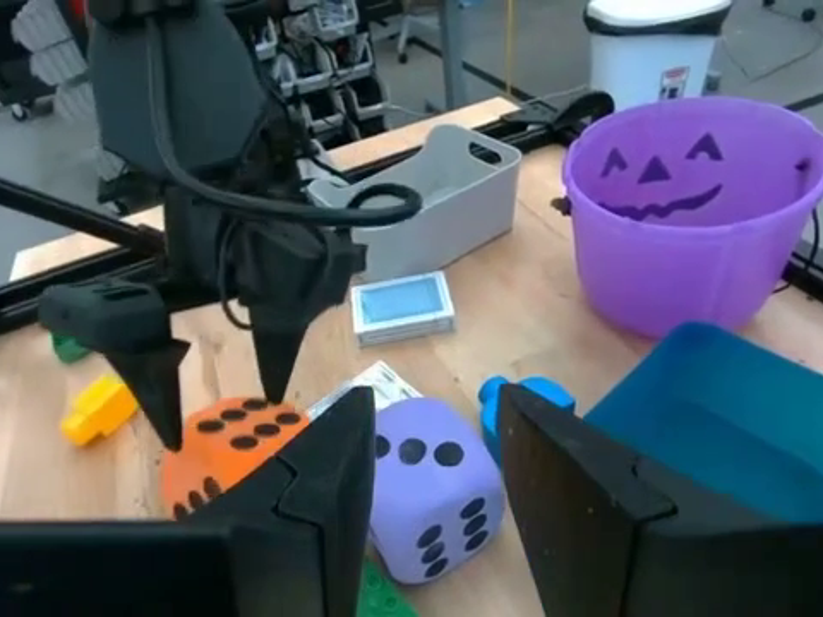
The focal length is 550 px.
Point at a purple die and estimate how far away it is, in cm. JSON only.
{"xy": [436, 515], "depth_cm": 29.6}
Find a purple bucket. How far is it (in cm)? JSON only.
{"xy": [698, 173], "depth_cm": 48.2}
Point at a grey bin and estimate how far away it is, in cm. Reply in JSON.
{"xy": [414, 245], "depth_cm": 52.6}
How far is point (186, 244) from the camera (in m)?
0.29
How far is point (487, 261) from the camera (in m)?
0.57
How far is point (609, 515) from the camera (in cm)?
6.3
